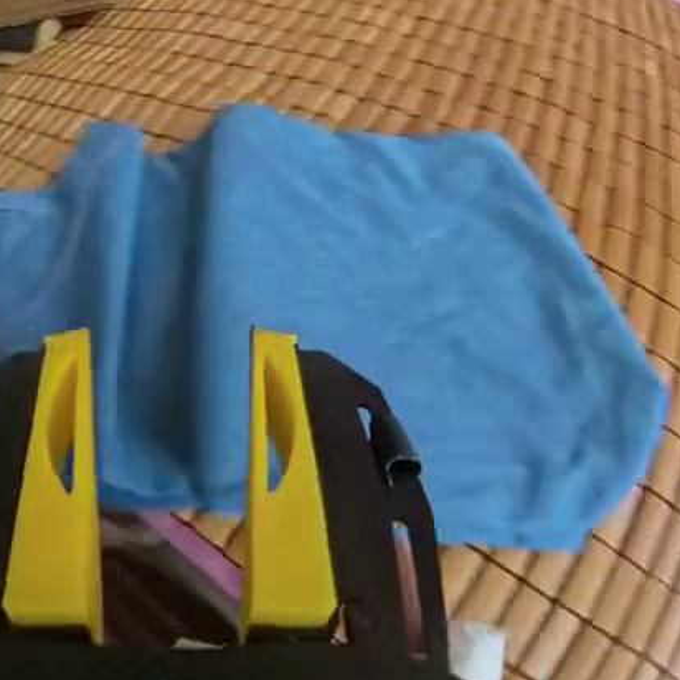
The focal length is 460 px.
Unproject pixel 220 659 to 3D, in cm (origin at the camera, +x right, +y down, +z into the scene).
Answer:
(-1.1, 3.8, 4.7)

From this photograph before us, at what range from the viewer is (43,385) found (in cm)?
7.9

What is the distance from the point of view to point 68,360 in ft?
0.285

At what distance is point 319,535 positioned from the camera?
2.83 inches

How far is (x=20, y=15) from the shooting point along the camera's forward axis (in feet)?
1.256

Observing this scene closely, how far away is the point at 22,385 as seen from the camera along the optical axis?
7.8 centimetres

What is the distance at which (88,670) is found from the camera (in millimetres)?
40

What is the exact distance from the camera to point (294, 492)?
0.077m

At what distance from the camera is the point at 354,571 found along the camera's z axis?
0.068 m

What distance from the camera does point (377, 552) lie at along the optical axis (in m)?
0.073
